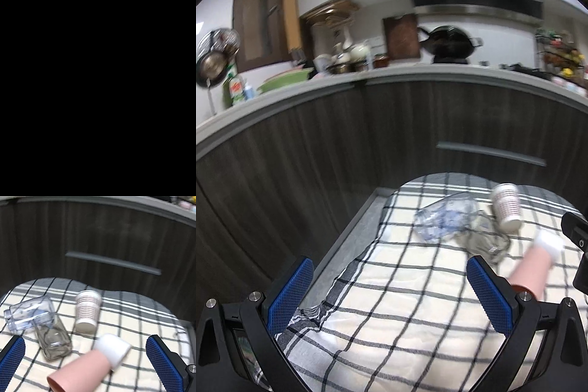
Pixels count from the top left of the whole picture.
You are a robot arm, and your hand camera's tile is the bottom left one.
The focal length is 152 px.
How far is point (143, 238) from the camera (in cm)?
74.4
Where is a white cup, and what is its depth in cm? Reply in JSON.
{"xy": [113, 352], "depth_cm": 27.1}
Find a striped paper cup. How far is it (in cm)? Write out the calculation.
Pixel: (86, 310)
Edge pixels: (87, 334), (89, 290)
Size in pixels = √((89 - 87)² + (334 - 290)²) = 44 px
Actual size ≈ 11.6 cm
Distance = focal length · actual size / size in pixels = 152 · 11.6 / 44 = 40.1 cm
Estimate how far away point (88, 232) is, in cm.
81.1
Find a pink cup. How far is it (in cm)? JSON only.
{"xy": [80, 376], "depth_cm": 22.5}
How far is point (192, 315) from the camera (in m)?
0.910
